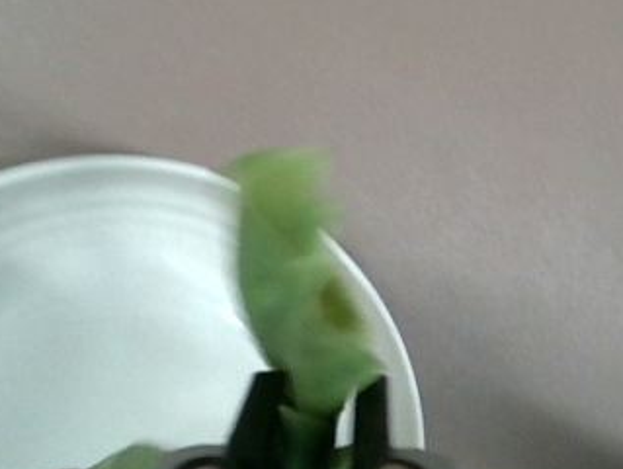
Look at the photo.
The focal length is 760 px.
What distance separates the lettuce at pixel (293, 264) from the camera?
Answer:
14.6 centimeters
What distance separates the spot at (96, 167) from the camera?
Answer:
22.6 centimeters
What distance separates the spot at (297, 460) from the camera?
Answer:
14.5 centimeters
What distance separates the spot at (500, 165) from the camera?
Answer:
27.8 centimeters
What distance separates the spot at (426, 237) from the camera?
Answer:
27.4 centimeters
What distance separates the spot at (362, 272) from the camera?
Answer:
26.7 centimeters
